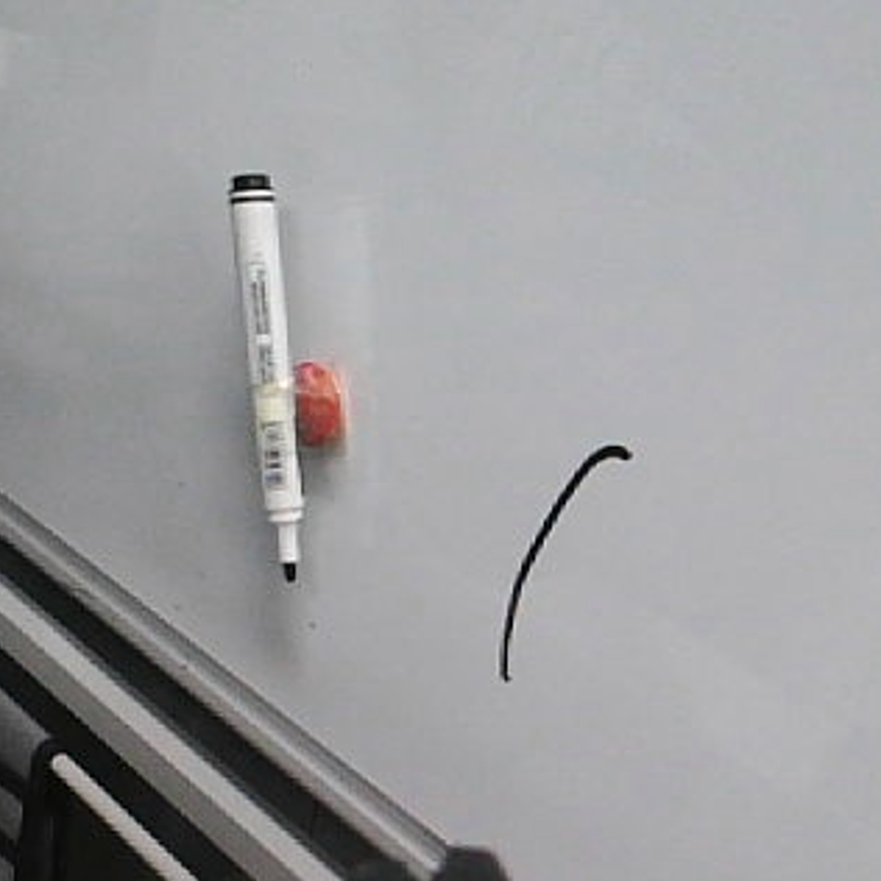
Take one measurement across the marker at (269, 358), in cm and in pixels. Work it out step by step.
Physical span ≈ 13.2 cm
Endpoints: (250, 178), (293, 580)
Span in pixels = √((293 - 250)² + (580 - 178)²) = 404 px
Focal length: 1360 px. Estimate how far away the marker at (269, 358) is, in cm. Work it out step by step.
Distance from the camera = focal length × physical span / span in pixels = 1360 × 13.2 / 404 = 44.4 cm
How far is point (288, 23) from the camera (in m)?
0.451
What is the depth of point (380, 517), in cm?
45.6
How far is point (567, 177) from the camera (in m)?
0.382
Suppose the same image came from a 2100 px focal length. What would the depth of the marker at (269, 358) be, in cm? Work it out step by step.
Distance from the camera = focal length × physical span / span in pixels = 2100 × 13.2 / 404 = 68.6 cm
